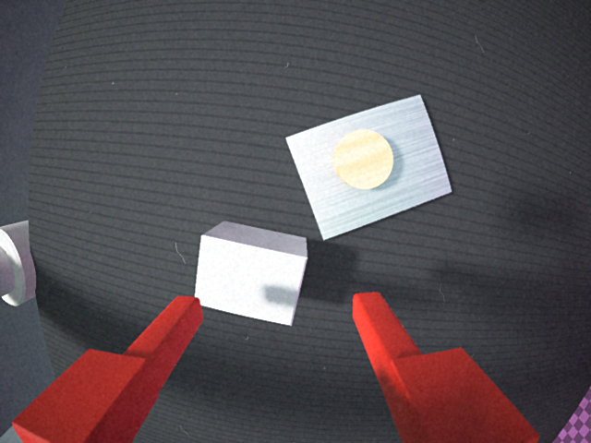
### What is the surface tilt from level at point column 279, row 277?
0 degrees.

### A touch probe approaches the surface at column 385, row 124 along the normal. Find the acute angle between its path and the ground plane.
90 degrees.

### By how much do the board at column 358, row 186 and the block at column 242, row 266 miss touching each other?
11 millimetres.

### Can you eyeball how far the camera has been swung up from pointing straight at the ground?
10 degrees.

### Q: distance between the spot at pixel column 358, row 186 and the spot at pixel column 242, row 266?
84 millimetres.

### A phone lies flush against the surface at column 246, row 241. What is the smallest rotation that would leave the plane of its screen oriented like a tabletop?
89 degrees.

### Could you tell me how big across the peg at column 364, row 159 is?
37 millimetres.

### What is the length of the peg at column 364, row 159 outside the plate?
16 millimetres.

